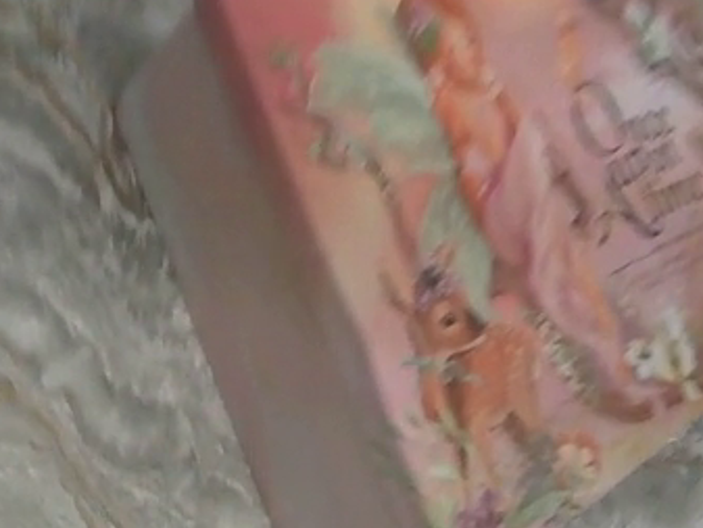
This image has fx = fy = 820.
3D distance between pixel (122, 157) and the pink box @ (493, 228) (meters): 0.125
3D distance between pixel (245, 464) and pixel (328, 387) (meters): 0.068
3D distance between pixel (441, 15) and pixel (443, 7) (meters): 0.004
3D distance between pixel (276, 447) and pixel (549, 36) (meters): 0.166
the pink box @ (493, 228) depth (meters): 0.240
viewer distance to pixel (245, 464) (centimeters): 27.0
